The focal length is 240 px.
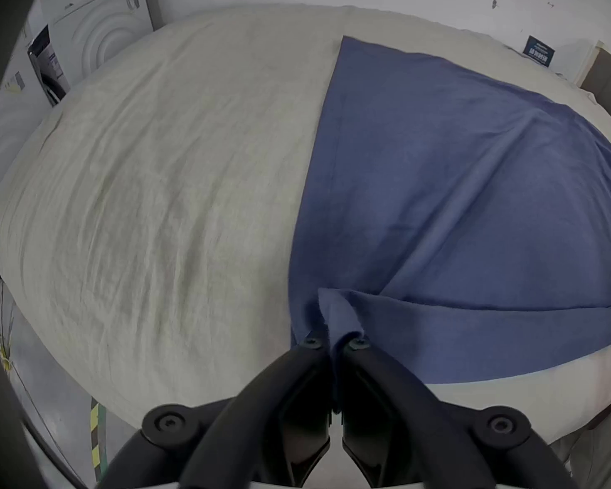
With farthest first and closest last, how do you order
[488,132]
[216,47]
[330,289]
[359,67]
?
1. [216,47]
2. [359,67]
3. [488,132]
4. [330,289]

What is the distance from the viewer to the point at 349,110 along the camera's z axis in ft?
0.677

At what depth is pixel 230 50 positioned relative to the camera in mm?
306

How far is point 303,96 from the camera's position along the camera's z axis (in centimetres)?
22.1

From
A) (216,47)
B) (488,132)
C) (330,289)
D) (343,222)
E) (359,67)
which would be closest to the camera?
(330,289)

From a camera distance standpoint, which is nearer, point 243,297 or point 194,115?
point 243,297

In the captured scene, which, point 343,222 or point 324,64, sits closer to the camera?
point 343,222

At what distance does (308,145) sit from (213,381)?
18.6cm

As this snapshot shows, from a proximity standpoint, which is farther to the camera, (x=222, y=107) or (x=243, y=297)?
(x=222, y=107)

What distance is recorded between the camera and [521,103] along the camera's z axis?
0.232 metres

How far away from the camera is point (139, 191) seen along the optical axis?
0.589 feet

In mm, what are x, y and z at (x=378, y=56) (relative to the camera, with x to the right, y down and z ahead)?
(102, -285, 269)

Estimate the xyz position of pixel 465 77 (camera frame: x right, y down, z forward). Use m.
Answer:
(0.251, -0.270, 0.253)

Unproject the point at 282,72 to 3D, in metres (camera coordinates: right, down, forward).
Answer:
(-0.037, -0.219, 0.250)

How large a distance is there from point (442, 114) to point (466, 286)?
7.67 inches

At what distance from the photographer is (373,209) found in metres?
0.157

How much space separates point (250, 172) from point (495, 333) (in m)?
0.214

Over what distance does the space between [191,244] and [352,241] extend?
0.361 ft

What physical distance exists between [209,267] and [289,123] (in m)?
0.146

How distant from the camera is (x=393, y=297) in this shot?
133 millimetres

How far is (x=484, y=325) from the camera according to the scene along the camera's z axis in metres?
0.117

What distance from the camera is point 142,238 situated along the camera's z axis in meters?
0.159

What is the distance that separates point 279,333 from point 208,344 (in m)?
0.044
